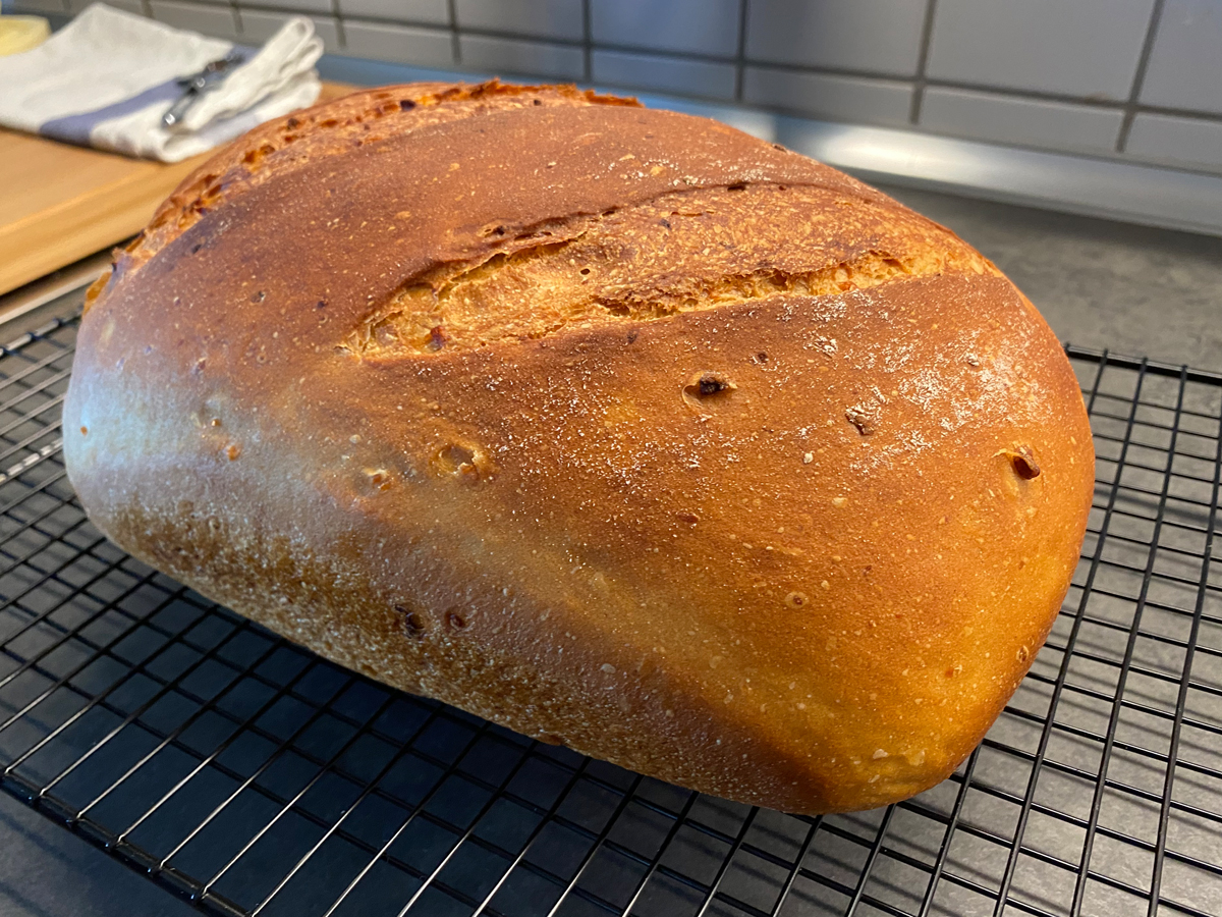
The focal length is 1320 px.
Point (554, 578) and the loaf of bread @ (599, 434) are 36 millimetres apart.
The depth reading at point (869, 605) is 307 millimetres.
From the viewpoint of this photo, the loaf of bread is 316 millimetres away.
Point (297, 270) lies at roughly 341 millimetres from the camera.
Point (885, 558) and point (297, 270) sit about 165 millimetres from each other.
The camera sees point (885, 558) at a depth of 309 millimetres.
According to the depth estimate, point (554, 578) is 313 millimetres from the camera.
